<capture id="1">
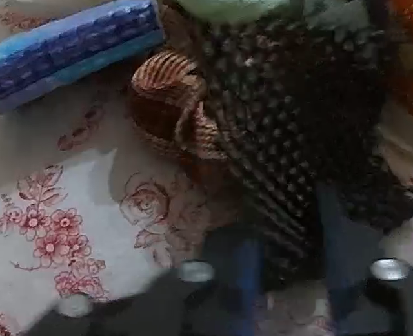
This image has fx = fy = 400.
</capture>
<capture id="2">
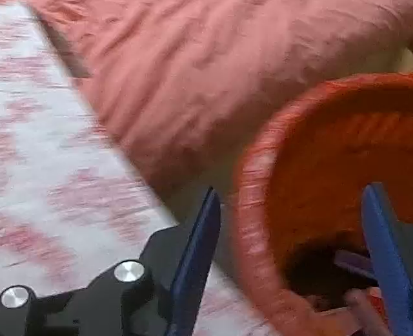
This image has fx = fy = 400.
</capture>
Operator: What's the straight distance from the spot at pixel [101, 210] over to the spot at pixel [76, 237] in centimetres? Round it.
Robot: 2
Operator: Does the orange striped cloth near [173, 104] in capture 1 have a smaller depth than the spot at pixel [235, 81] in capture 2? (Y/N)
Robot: Y
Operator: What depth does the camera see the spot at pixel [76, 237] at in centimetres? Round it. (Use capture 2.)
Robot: 20
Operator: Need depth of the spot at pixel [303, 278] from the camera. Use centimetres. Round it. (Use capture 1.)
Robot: 12
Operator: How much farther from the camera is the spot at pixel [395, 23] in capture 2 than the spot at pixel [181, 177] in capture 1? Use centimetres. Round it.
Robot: 72
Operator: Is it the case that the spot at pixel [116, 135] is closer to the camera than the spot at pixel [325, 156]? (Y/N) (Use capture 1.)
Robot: N
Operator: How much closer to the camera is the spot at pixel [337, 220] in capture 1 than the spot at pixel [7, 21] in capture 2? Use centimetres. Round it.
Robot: 23
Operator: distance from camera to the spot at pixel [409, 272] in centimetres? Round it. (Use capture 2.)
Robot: 8
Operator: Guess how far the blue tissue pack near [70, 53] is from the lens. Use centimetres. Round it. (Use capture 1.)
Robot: 13
